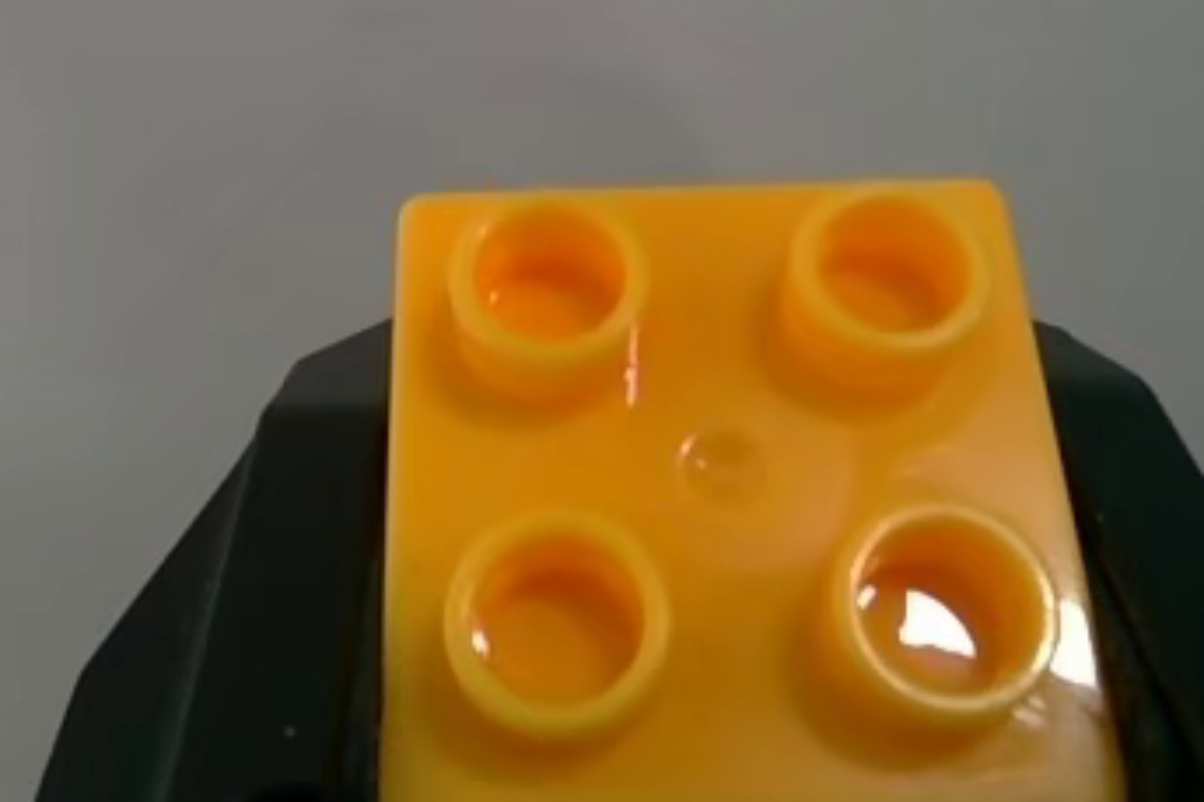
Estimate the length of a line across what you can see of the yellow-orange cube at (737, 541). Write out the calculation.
Actual size ≈ 3.4 cm
Edges: (389, 548), (1075, 536)
Size in the image = sqrt((1075 - 389)^2 + (548 - 536)^2) = 686 px
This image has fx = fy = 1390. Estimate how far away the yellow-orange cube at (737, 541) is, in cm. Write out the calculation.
Depth = focal length * actual size / size in the image = 1390 * 3.4 / 686 = 6.9 cm
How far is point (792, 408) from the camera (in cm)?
7.0
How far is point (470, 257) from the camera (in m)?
0.070
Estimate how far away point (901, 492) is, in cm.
6.8
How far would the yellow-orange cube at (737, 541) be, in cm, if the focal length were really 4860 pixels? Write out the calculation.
Depth = focal length * actual size / size in the image = 4860 * 3.4 / 686 = 24.1 cm
